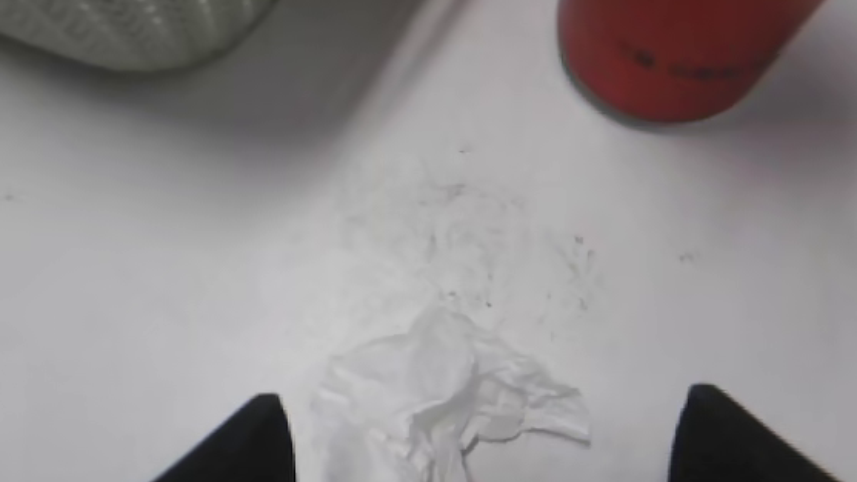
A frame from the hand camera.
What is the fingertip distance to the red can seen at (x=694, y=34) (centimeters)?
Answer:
8.9cm
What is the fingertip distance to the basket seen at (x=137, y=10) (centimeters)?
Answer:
10.2cm
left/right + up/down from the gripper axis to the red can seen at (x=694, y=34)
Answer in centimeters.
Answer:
right by 4.1cm / up by 5.9cm
